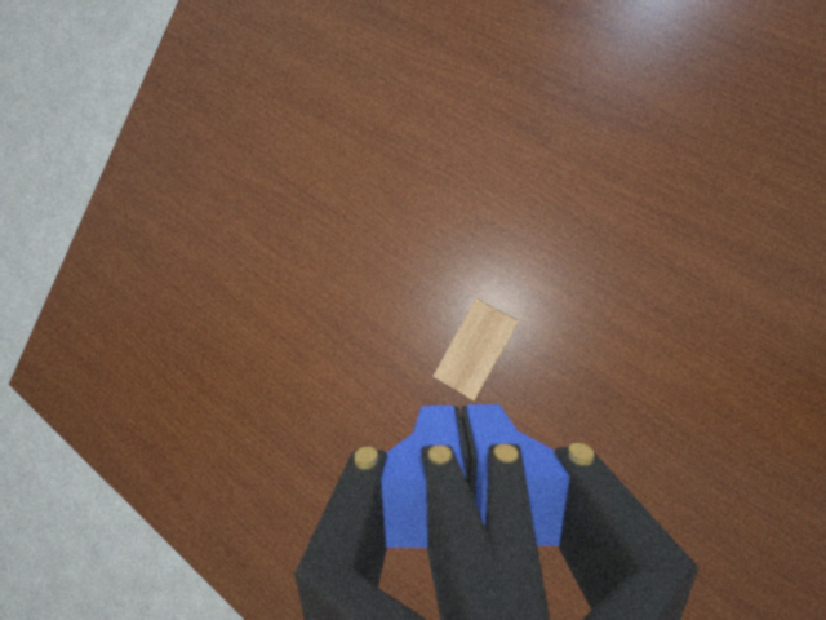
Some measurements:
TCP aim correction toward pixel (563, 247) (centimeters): right: 8.5, up: 2.5
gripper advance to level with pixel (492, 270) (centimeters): 16.0
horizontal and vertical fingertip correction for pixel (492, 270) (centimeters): right: 4.1, up: 0.8
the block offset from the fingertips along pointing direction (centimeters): 11.9
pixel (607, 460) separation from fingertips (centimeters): 18.6
